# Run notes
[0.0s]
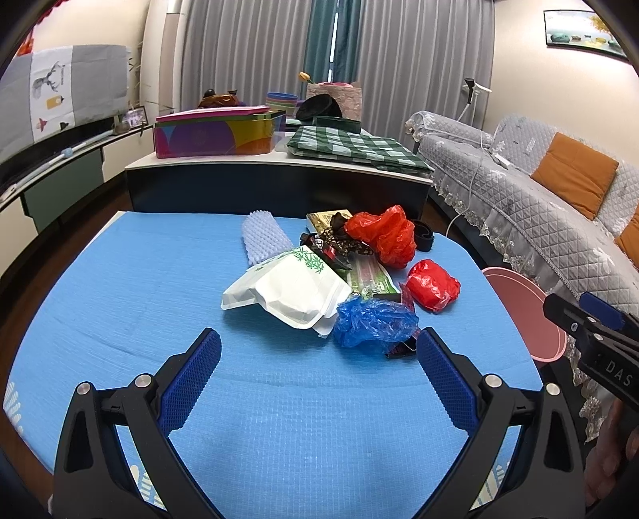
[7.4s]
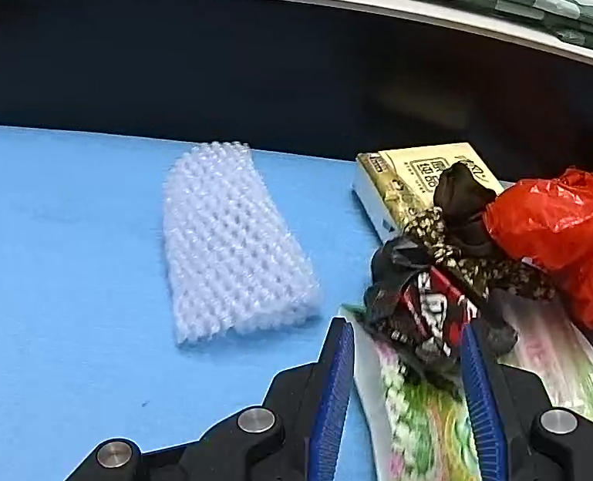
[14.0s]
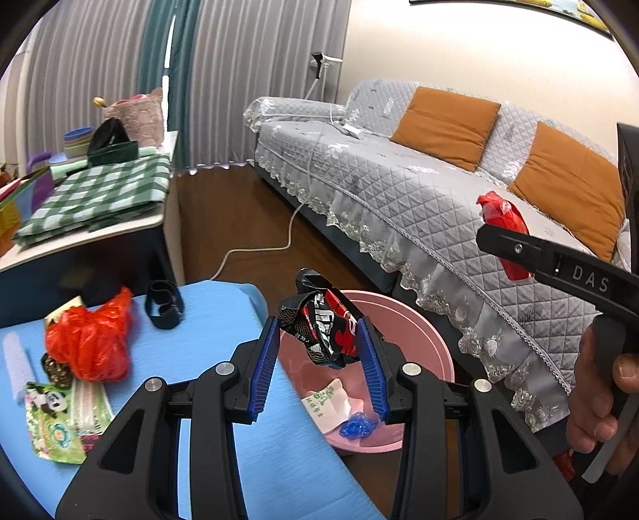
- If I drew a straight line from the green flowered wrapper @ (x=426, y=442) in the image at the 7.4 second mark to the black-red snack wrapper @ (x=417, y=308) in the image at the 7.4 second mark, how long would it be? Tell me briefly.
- Estimated: 4.4 cm.
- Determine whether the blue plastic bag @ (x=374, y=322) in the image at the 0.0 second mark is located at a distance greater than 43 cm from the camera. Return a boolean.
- False
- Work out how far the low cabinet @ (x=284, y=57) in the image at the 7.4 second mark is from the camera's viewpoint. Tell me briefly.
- Roughly 24.8 cm.
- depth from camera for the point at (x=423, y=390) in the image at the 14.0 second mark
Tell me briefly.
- About 6.4 cm.
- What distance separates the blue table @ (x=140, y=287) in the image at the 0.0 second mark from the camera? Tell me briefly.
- I'd estimate 25.0 cm.
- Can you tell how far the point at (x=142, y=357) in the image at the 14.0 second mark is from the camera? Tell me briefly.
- 19.6 cm or so.
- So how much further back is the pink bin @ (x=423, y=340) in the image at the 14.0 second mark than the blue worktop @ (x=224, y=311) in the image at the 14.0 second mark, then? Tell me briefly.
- By about 6.9 cm.
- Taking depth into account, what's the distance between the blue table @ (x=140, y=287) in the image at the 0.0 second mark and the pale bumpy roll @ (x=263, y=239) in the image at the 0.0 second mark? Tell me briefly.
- Somewhere around 18.0 cm.
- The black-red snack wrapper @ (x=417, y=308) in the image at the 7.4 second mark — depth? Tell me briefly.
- Looks like 15.0 cm.
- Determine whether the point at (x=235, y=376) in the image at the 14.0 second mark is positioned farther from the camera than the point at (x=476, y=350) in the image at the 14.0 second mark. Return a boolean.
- False
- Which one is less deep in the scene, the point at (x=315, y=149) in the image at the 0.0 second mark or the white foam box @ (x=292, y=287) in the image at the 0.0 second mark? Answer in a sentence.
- The white foam box @ (x=292, y=287) in the image at the 0.0 second mark is closest.
